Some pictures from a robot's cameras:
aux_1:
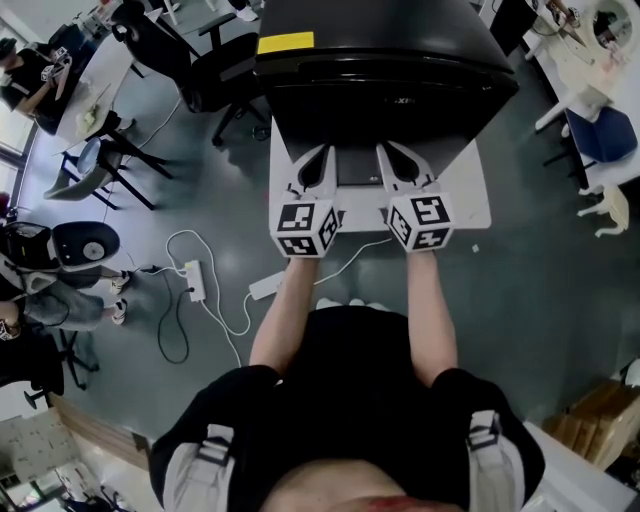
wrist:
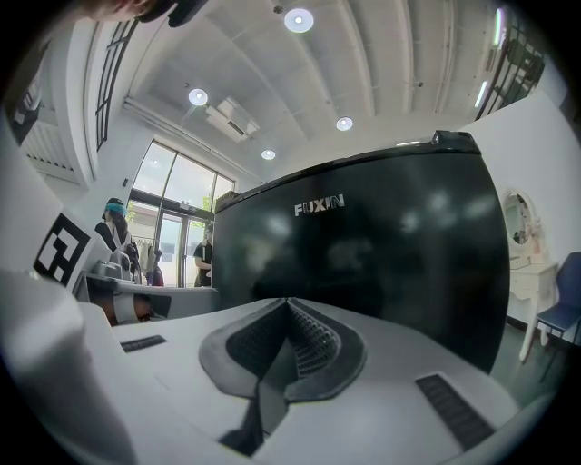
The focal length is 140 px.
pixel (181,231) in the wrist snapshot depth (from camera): 364 centimeters
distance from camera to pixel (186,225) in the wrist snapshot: 381 centimeters
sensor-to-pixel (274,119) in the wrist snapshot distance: 425 centimeters
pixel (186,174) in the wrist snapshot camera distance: 384 centimeters
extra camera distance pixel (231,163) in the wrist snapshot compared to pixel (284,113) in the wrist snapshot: 87 centimeters
